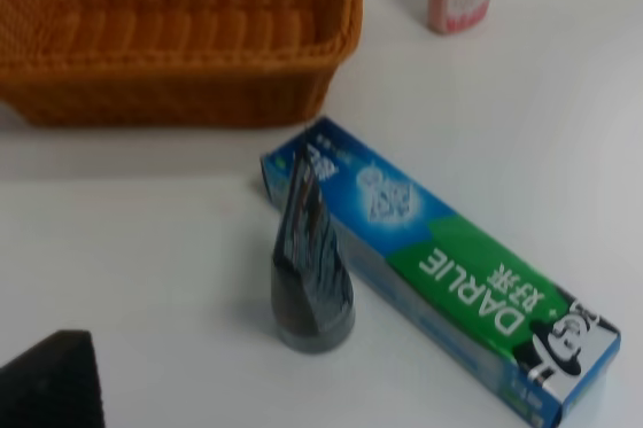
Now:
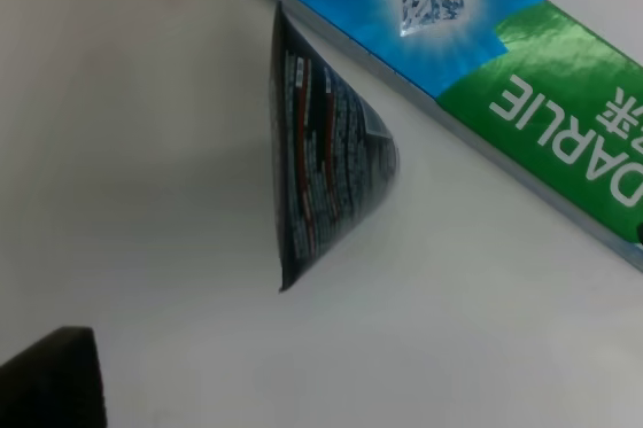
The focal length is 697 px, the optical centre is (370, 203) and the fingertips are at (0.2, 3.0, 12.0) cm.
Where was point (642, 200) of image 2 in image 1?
[515, 331]
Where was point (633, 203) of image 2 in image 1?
[509, 332]
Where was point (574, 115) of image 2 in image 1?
[473, 275]
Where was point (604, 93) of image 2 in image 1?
[492, 265]
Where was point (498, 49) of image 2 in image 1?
[428, 234]
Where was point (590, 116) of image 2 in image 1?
[483, 277]
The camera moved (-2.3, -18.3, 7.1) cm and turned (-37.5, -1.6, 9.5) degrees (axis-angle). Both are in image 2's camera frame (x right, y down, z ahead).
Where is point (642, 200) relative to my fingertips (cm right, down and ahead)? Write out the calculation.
Match in image 1: (515, 331)
Lens distortion: small
With the camera's turn undone = (515, 331) rotated by (37.5, 1.6, -9.5) degrees = (534, -185)
Disparity in y = -185 − 200 = -385 px
Pixels from centre = -185 − 203 = -388 px
Depth = (focal length × move down − pixels from centre × move ahead) ÷ disparity = (697 × (-18.3) − (-388) × 7.1) ÷ (-385) = (-12755.1 − (-2754.8)) ÷ (-385) = -10000.3 ÷ (-385) = 26.0 cm
Right of the camera = (x − centre x) × depth ÷ focal length = (642 − 370) × 26.0 ÷ 697 = 10.1 cm
Down from the camera = (y − centre y) × depth ÷ focal length = (200 − 203) × 26.0 ÷ 697 = -0.1 cm
Offset = (right, down, depth) − fingertips = (10.1, -0.1, 26.0) − (0.2, 3.0, 12.0) = (9.9, -3.1, 14.0) cm
Between the fingers? no
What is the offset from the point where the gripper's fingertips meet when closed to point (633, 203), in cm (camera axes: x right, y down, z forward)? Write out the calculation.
Match in image 1: (509, 332)
Lens distortion: small
With the camera's turn undone = (509, 332) rotated by (37.5, 1.6, -9.5) degrees = (527, -183)
Disparity in y = -183 − 203 = -386 px
Pixels from centre = -183 − 203 = -386 px
Depth = (focal length × move down − pixels from centre × move ahead) ÷ disparity = (697 × (-18.3) − (-386) × 7.1) ÷ (-386) = (-12755.1 − (-2740.6)) ÷ (-386) = -10014.5 ÷ (-386) = 25.9 cm
Right of the camera = (x − centre x) × depth ÷ focal length = (633 − 370) × 25.9 ÷ 697 = 9.8 cm
Down from the camera = (y − centre y) × depth ÷ focal length = (203 − 203) × 25.9 ÷ 697 = 0.0 cm
Offset = (right, down, depth) − fingertips = (9.8, 0.0, 25.9) − (0.2, 3.0, 12.0) = (9.6, -3.0, 13.9) cm
Between the fingers? no
